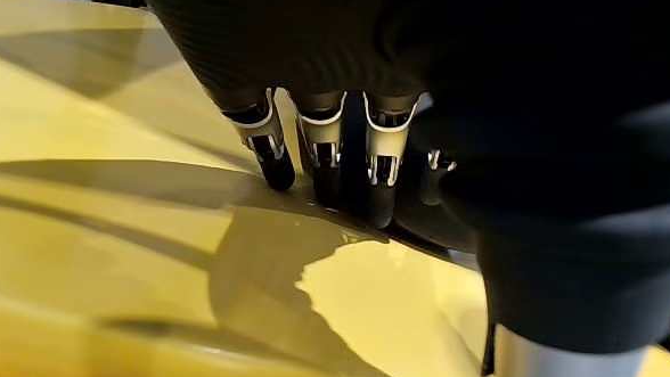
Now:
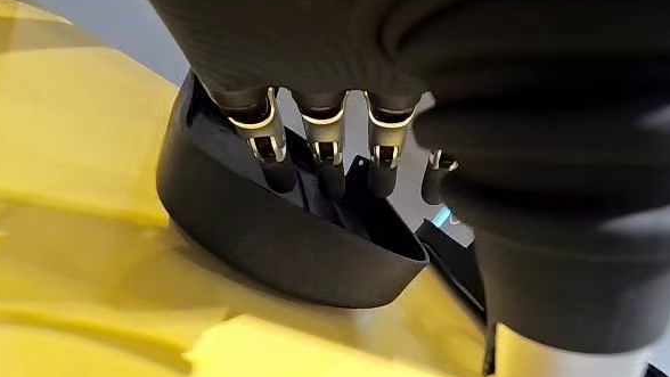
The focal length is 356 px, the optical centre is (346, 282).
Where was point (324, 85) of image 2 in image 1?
on the gripper
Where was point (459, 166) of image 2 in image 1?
on the gripper
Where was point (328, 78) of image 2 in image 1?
on the gripper
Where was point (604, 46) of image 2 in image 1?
on the gripper
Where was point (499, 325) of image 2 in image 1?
on the gripper
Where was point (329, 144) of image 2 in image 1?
on the gripper
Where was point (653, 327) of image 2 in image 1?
on the gripper
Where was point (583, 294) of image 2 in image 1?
on the gripper
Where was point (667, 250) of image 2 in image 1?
on the gripper
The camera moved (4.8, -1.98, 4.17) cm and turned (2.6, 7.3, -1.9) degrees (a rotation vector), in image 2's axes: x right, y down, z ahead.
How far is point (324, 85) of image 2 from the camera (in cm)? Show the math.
In image 1: it moves with the camera, so can't triangulate
Estimated depth ≈ 8.1 cm
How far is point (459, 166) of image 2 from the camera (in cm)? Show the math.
In image 1: it moves with the camera, so can't triangulate
Estimated depth ≈ 6.4 cm
